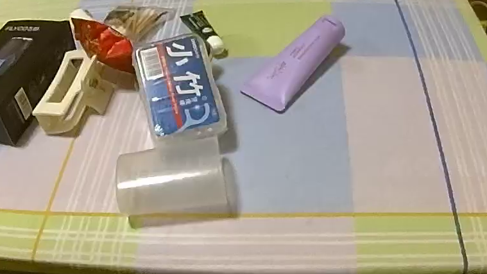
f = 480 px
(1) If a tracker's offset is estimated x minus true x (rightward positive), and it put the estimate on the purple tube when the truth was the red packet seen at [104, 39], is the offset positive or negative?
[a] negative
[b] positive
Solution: [b]
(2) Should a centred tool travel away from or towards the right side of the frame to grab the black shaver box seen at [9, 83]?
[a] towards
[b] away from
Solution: [b]
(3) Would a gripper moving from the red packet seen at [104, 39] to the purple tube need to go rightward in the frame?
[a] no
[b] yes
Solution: [b]
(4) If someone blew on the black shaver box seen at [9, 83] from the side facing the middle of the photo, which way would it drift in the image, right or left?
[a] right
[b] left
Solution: [b]
